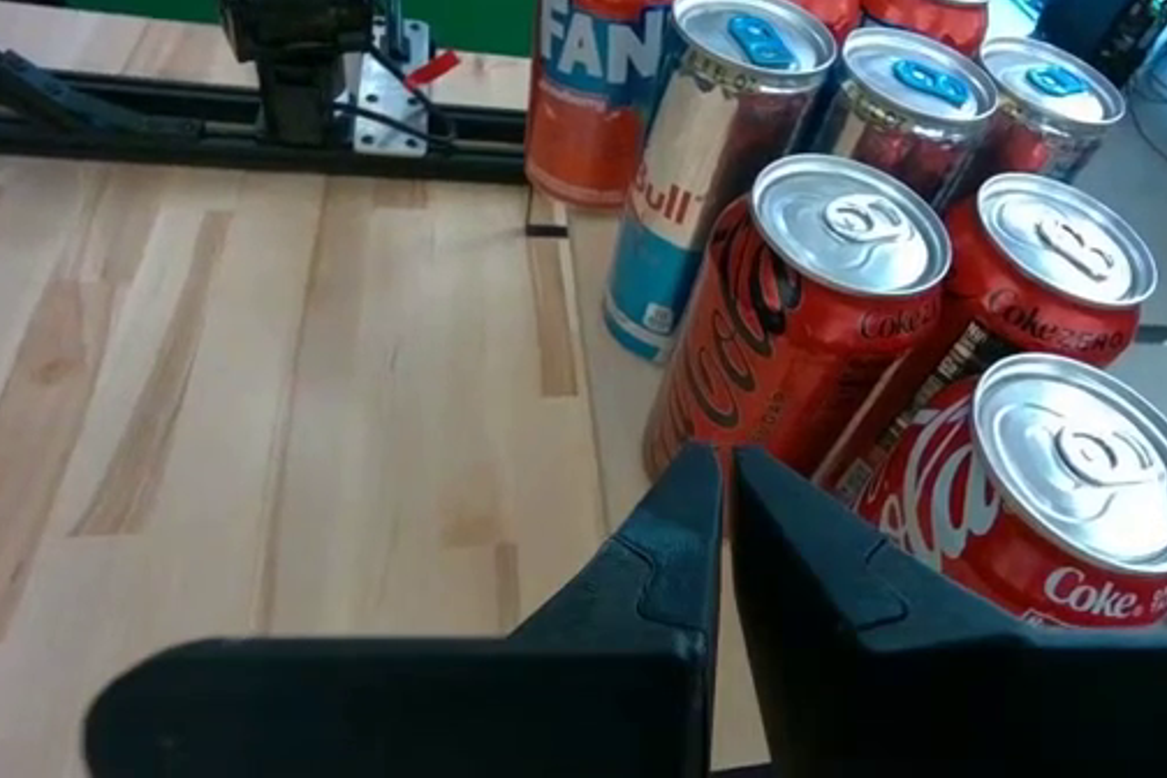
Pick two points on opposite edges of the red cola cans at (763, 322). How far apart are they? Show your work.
Actual size ≈ 5.5 cm
Endpoints: (693, 298), (890, 367)
Size in pixels = √((890 − 693)² + (367 − 298)²) = 209 px
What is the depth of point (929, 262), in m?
0.191
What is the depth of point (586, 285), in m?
0.332
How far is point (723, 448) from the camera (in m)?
0.221
